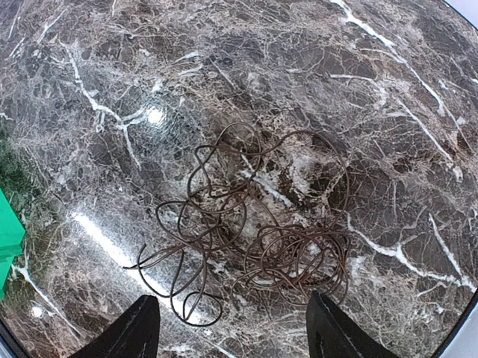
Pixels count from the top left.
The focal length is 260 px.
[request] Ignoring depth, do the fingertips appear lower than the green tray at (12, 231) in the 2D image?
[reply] Yes.
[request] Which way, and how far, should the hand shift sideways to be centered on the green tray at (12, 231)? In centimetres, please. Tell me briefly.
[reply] Something like 24.4cm to the left.
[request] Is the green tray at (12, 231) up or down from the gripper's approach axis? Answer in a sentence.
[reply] Move the gripper down.
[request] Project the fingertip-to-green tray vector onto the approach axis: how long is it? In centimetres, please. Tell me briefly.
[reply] 9.9cm from the fingertips.
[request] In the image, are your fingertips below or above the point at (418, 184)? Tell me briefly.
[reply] The fingertips appear below the point at (418, 184) in the image.
